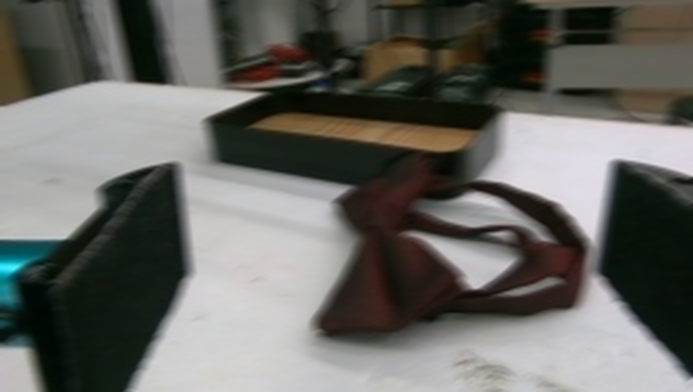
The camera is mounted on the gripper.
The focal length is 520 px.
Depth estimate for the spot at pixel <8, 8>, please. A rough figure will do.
2.1 metres.

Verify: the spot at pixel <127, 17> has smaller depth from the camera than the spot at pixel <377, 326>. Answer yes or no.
No.

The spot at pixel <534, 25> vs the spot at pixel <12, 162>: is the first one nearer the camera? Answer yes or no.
No.

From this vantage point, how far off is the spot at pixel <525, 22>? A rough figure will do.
2.7 metres.

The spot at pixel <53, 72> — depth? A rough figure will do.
2.1 metres.

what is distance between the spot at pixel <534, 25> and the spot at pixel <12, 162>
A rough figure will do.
2.7 metres.

